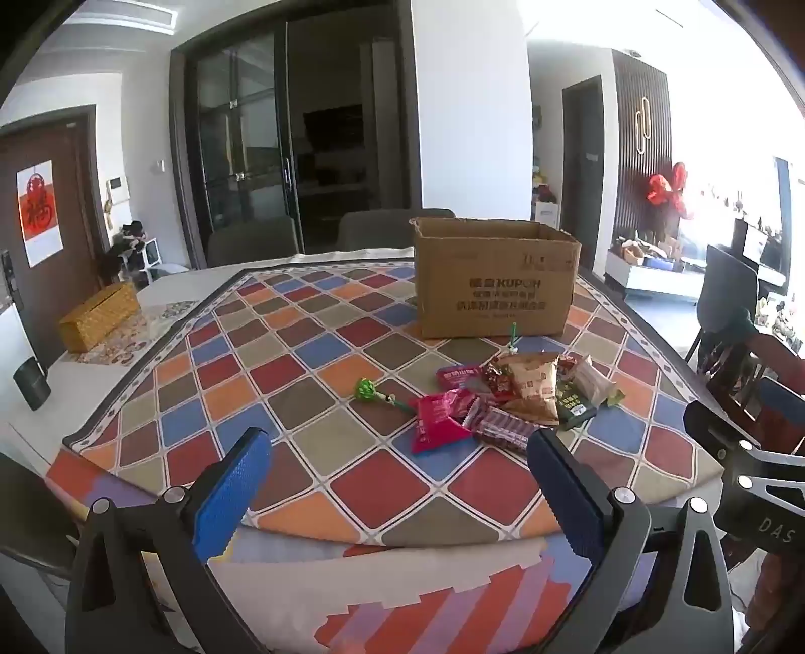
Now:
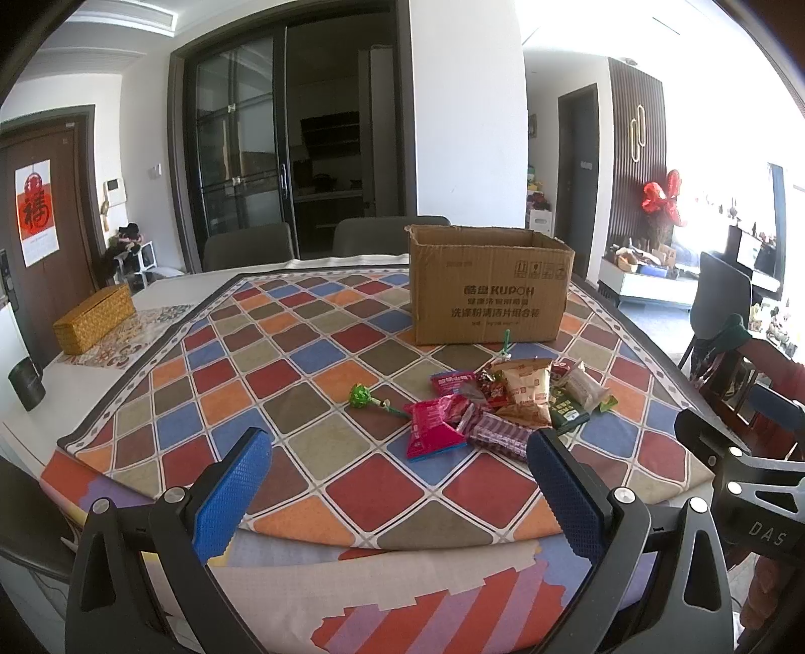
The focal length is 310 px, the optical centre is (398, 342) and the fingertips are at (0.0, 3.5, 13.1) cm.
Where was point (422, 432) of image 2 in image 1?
[428, 427]
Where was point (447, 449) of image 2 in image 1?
[452, 444]
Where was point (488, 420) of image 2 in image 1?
[495, 415]
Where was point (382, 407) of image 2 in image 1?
[387, 402]
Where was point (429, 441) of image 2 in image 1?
[435, 436]
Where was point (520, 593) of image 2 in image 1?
[525, 591]
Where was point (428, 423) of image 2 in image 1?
[434, 418]
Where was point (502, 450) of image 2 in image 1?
[508, 445]
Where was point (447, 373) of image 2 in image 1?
[453, 367]
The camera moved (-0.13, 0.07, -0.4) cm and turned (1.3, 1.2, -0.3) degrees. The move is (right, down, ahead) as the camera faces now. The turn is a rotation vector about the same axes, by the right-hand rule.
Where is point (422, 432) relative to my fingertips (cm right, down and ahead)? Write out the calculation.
Match in image 1: (428, 427)
Lens distortion: small
With the camera's turn undone = (428, 427) rotated by (-1.3, -1.2, 0.3) degrees = (421, 435)
Parallax in y = 435 − 432 = 3 px, too small to triangulate
Depth by eye ≈ 28.2 cm
Right of the camera ≈ 2.3 cm
Down from the camera ≈ 8.5 cm
Offset = (right, down, depth) − fingertips = (2.3, 8.5, 28.2) − (0.0, 3.5, 13.1) = (2.3, 5.0, 15.1) cm
Would closing now pinch that exact spot? no
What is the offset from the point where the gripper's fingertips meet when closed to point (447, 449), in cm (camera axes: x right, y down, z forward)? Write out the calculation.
Match in image 1: (452, 444)
Lens distortion: small
With the camera's turn undone = (452, 444) rotated by (-1.3, -1.2, 0.3) degrees = (445, 452)
Parallax in y = 452 − 449 = 3 px, too small to triangulate
Depth by eye ≈ 28.0 cm
Right of the camera ≈ 4.6 cm
Down from the camera ≈ 10.2 cm
Offset = (right, down, depth) − fingertips = (4.6, 10.2, 28.0) − (0.0, 3.5, 13.1) = (4.6, 6.7, 14.9) cm
Would closing now pinch that exact spot? no
